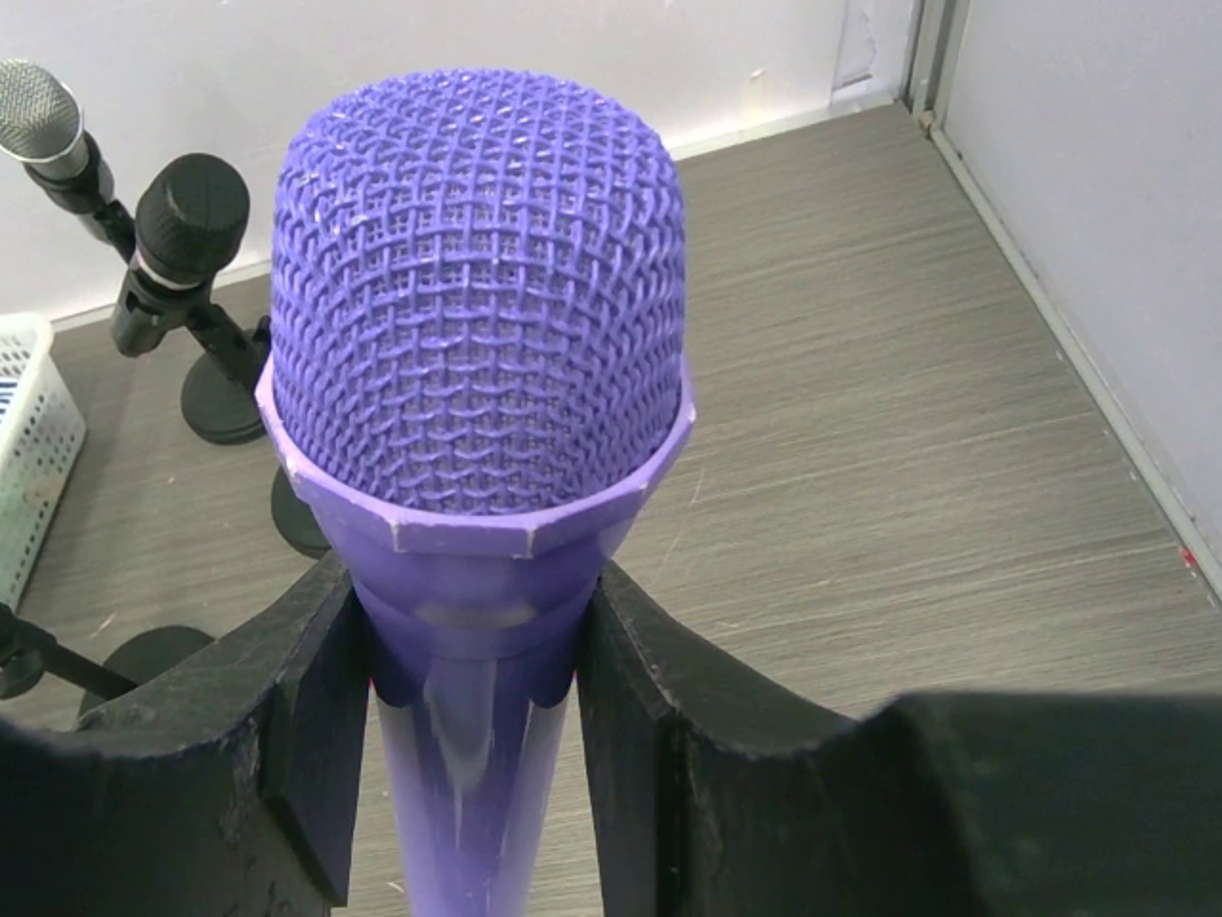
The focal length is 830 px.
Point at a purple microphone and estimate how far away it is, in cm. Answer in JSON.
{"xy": [476, 396], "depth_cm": 8.0}
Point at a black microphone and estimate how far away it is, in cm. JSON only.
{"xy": [33, 115], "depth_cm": 42.4}
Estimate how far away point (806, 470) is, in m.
0.517
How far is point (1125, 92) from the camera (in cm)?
45.8
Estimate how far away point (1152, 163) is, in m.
0.450
